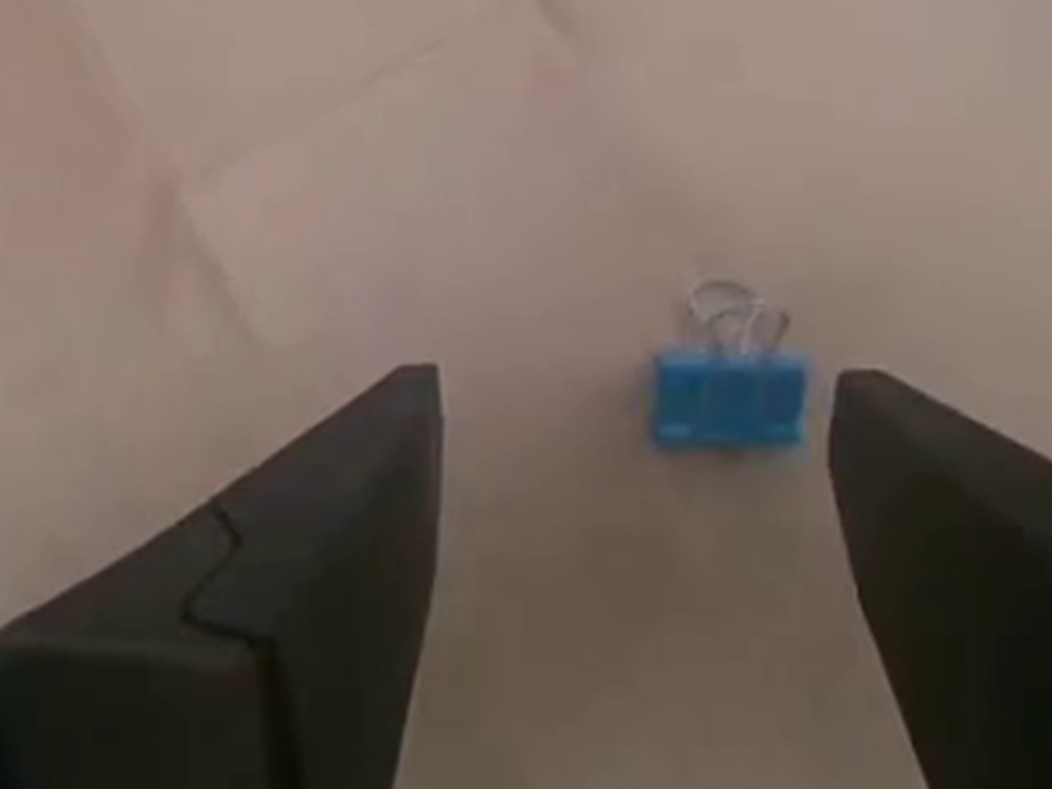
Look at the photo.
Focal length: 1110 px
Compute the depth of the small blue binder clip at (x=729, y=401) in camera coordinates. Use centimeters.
The small blue binder clip at (x=729, y=401) sits about 12.0 centimeters away.
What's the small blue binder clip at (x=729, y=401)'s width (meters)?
Probably around 0.017 meters.
